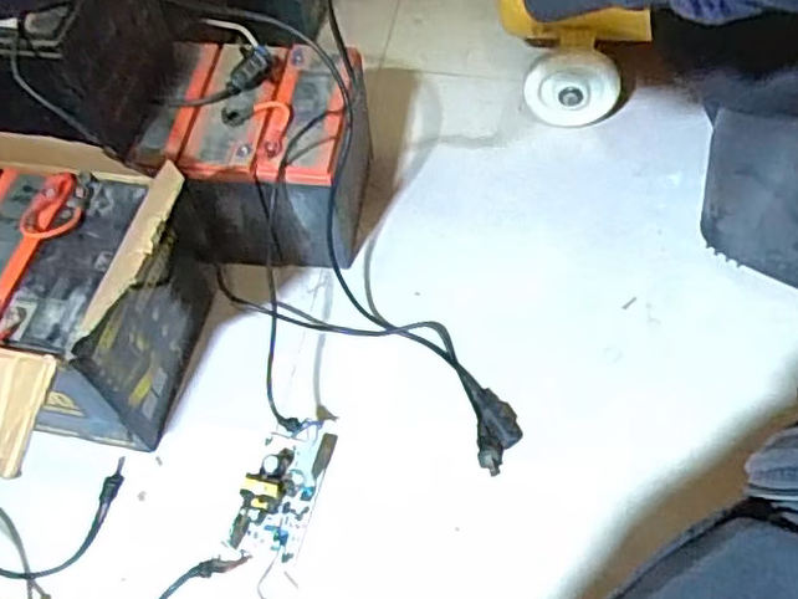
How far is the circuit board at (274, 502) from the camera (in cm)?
77.1
